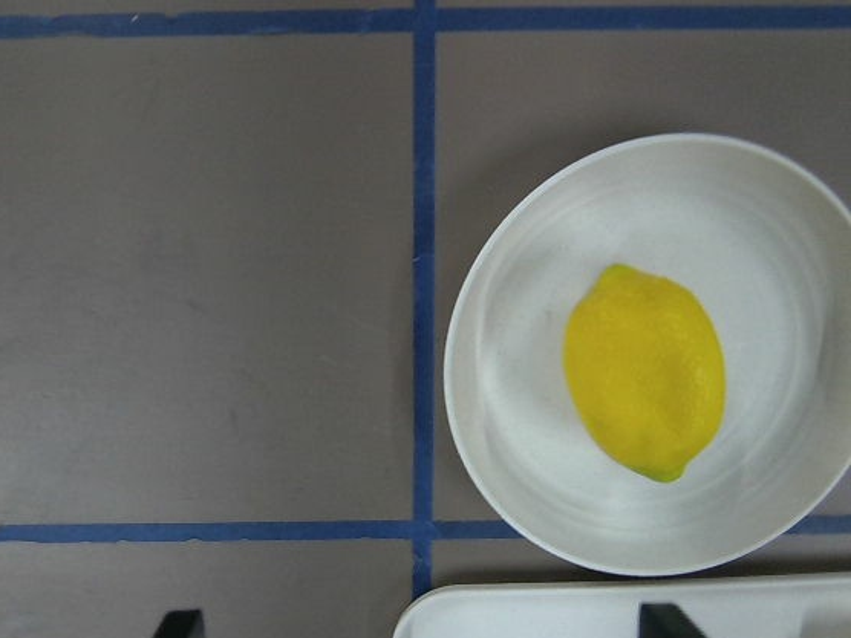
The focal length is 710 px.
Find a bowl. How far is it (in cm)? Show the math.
Pixel: (714, 213)
Edge pixels: (647, 138), (647, 574)
Size in the image = 574 - 138 = 436 px
Physical size: about 19.8 cm
Depth = focal length * physical size / size in the image = 710 * 19.8 / 436 = 32.2 cm
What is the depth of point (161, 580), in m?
0.36
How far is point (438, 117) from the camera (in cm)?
31.6
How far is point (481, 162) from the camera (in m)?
0.32
